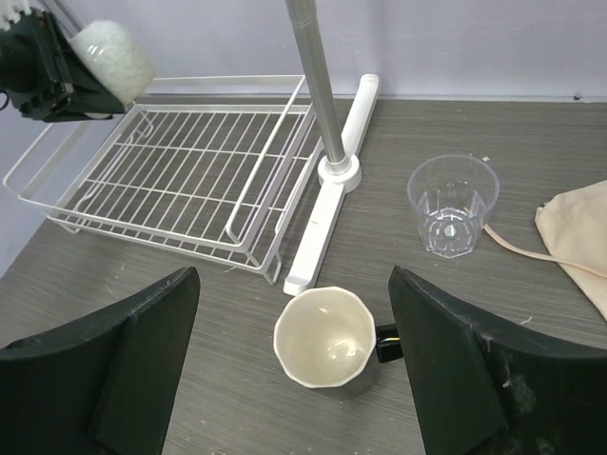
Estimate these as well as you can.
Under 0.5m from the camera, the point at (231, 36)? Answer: no
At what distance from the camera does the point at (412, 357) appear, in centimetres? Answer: That's 12.3cm.
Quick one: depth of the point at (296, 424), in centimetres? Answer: 37.3cm, roughly.
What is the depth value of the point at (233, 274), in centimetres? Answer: Its depth is about 49.2cm.
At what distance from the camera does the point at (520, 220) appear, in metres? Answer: 0.420m or so.
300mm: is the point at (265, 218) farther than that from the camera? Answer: yes
